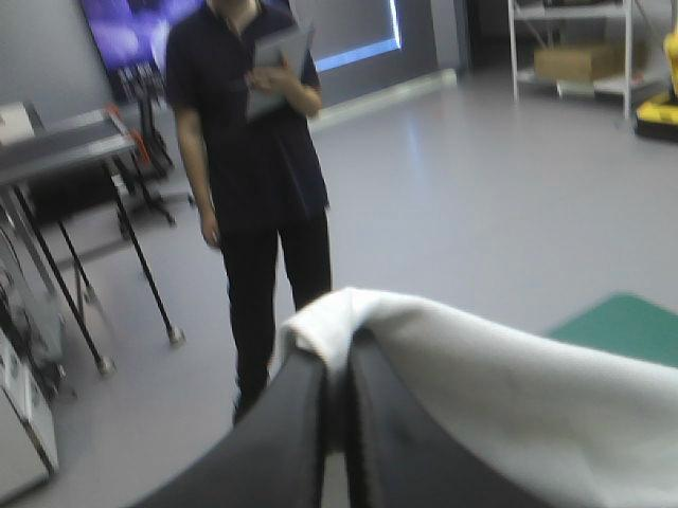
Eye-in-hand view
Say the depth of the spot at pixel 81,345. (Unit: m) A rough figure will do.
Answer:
2.87m, roughly.
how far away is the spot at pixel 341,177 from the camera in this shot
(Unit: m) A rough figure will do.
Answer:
It's 4.32m away.
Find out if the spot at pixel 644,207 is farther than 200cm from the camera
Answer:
Yes
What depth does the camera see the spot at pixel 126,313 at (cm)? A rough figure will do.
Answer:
308cm.
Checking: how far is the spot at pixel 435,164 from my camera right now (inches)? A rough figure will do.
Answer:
162in or so.
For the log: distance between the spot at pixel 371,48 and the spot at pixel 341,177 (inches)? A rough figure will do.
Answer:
Around 76in, point to point.
